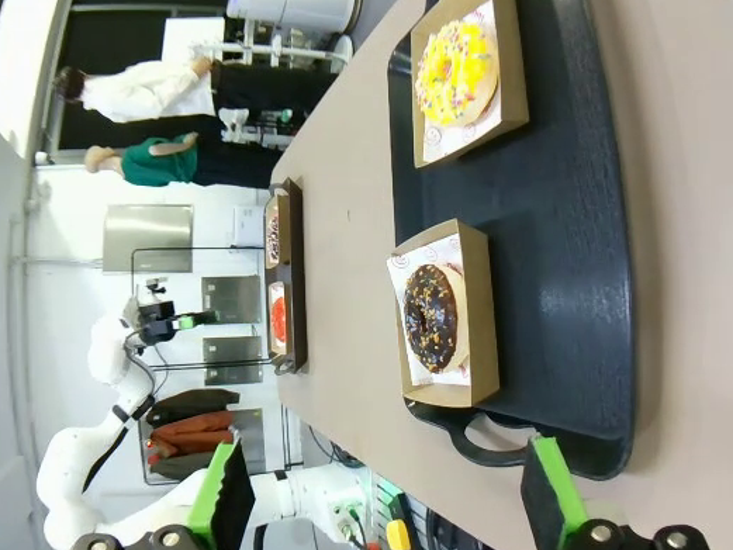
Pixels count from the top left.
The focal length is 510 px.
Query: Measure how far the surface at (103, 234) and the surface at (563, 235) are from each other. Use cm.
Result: 436.5 cm
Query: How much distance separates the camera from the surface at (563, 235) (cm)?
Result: 32.4 cm
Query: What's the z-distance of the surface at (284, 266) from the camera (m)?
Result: 1.022 m
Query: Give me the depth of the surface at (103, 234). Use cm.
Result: 396.8 cm
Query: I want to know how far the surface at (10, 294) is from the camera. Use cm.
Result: 338.9 cm
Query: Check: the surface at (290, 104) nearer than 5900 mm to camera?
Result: Yep
